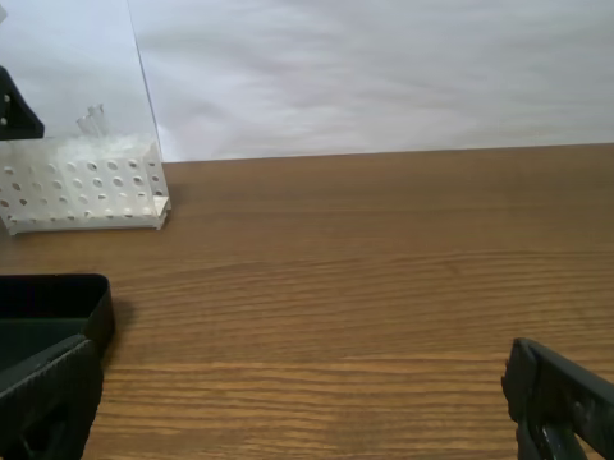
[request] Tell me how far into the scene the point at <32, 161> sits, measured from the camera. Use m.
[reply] 0.431 metres
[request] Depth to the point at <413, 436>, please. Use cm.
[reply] 25.5 centimetres
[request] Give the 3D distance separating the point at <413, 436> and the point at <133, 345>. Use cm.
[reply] 21.6 centimetres
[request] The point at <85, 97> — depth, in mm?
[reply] 579 millimetres
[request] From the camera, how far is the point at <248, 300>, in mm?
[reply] 364 millimetres
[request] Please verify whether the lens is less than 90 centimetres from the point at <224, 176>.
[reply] yes
